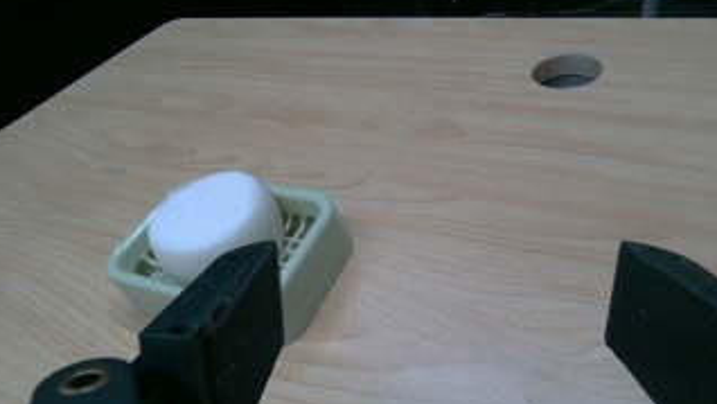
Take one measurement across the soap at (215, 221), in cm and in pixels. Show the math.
Actual span ~ 6.5 cm
Endpoints: (150, 247), (274, 199)
Apparent span = sqrt((274 - 150)**2 + (247 - 199)**2) = 133 px
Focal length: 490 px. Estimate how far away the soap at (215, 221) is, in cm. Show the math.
Distance = focal length * actual span / apparent span = 490 * 6.5 / 133 = 23.9 cm
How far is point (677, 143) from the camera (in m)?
0.286
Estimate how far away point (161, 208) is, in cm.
25.9
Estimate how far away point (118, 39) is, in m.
0.773
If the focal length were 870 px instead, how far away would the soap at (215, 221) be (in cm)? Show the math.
Distance = focal length * actual span / apparent span = 870 * 6.5 / 133 = 42.5 cm
